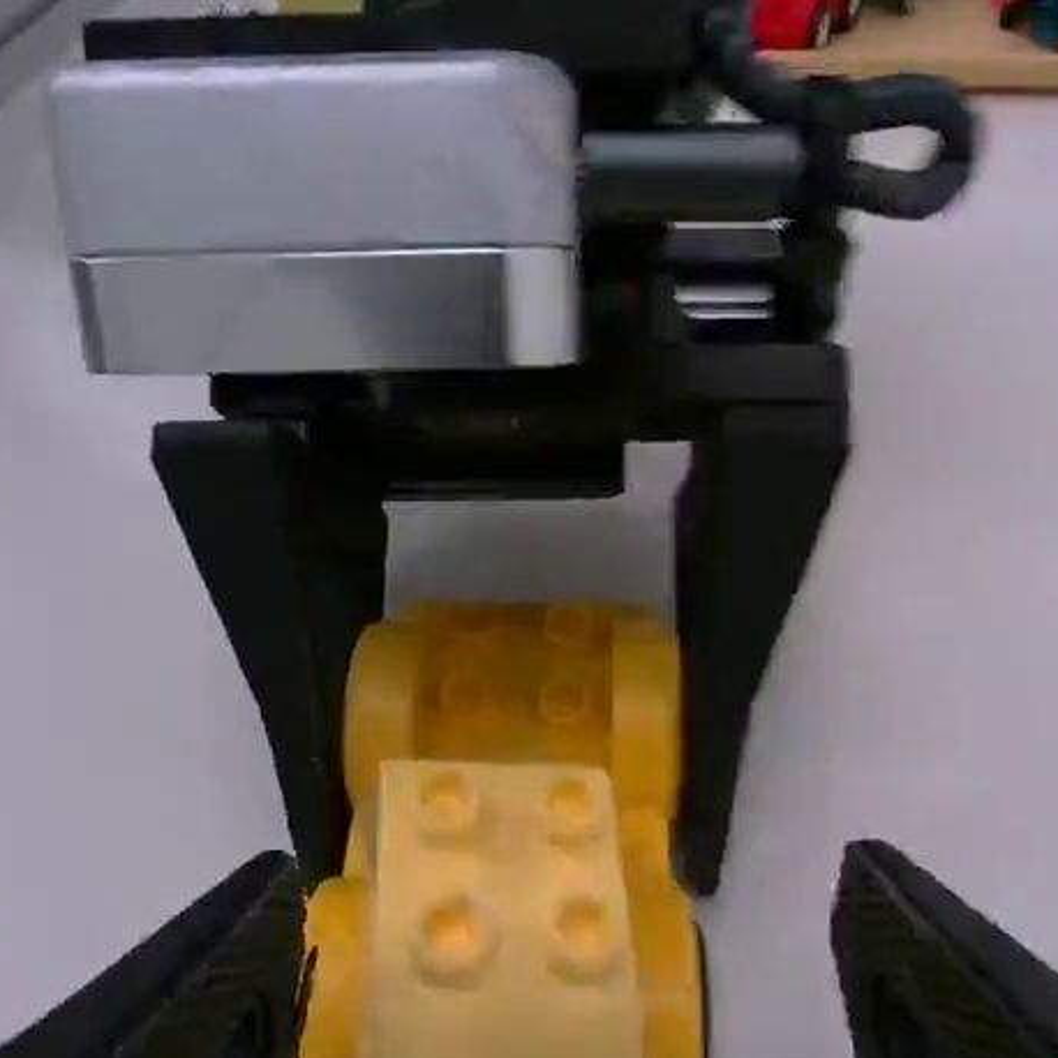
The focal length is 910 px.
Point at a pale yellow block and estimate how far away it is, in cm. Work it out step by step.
Position in the image: (502, 999)
Opposite edges: (370, 935), (629, 935)
Apparent size = 629 - 370 = 259 px
True size: about 3.0 cm
Depth = focal length * true size / apparent size = 910 * 3.0 / 259 = 10.5 cm
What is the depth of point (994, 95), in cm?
37.7
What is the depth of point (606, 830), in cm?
11.8
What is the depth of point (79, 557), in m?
0.21
